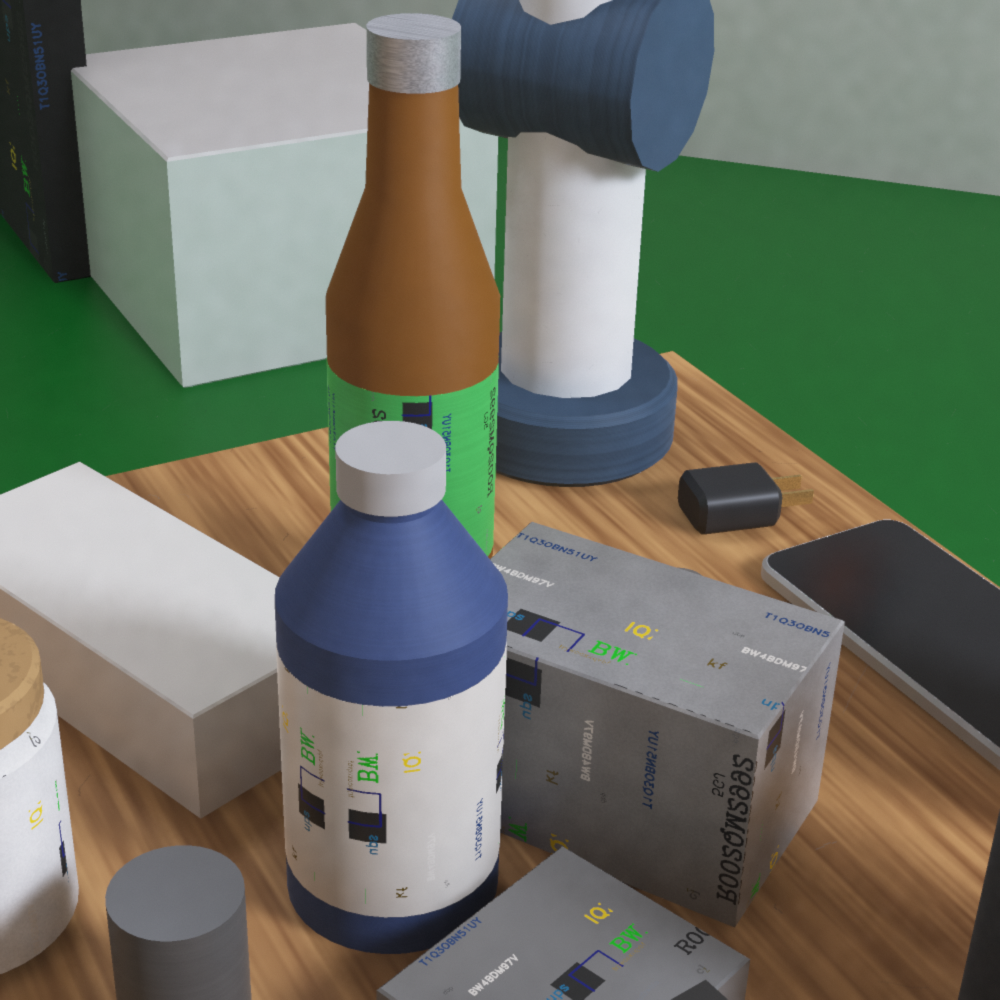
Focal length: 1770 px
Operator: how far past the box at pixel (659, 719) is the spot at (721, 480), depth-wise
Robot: approx. 8.7 in
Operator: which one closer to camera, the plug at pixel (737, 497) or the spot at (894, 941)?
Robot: the spot at (894, 941)
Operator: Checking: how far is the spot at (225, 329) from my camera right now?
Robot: approx. 98.8 in
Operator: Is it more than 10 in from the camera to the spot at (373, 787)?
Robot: yes
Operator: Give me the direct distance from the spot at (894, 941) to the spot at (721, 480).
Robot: approx. 9.8 in
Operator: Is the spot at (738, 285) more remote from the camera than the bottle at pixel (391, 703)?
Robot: yes
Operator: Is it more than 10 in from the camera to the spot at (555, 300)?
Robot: yes
